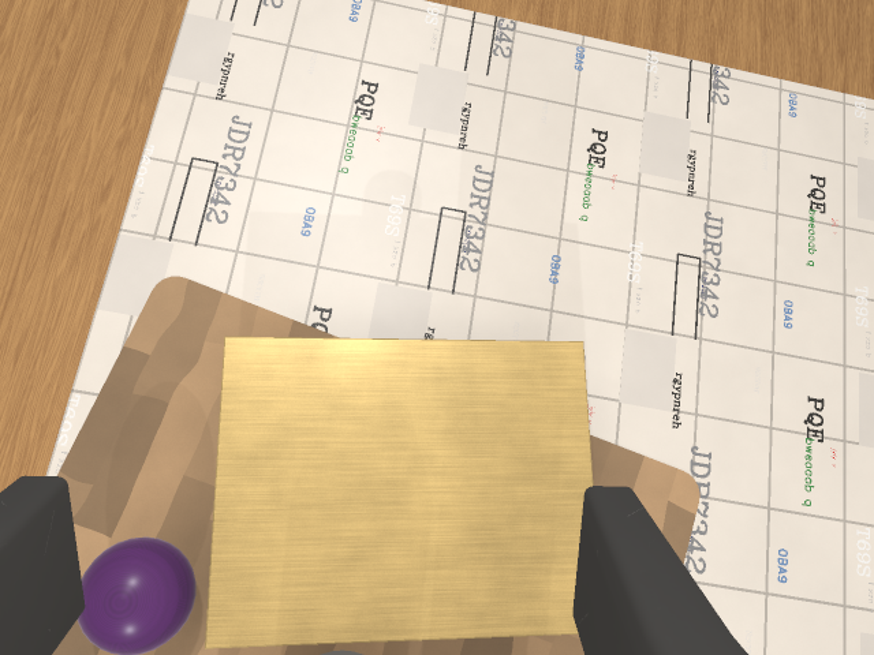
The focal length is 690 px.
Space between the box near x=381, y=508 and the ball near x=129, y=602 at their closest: 1.0 cm
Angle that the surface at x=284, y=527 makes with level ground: 0 deg
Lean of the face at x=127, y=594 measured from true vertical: 81 deg
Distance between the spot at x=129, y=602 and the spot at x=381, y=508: 12.8 cm
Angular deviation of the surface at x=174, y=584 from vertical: 36 deg
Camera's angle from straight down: 16 deg
